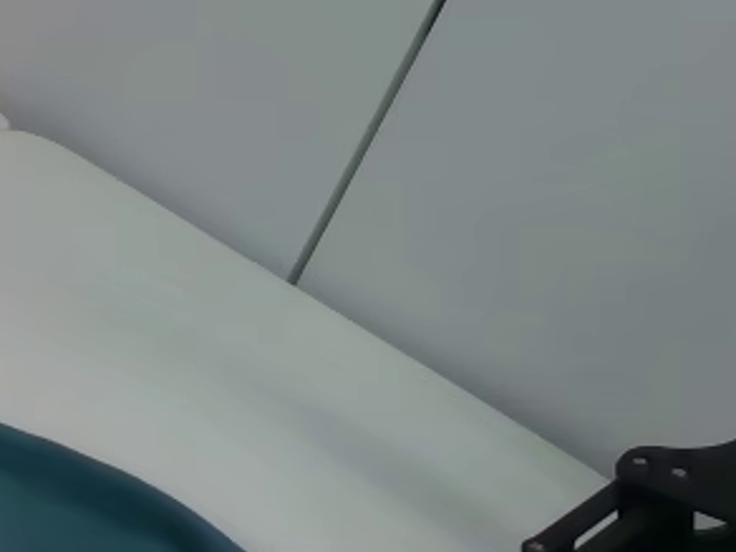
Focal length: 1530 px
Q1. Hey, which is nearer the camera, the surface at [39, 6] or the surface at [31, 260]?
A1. The surface at [31, 260].

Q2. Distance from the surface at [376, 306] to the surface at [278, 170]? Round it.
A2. 4 inches.

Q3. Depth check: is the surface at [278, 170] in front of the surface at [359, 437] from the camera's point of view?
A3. No.

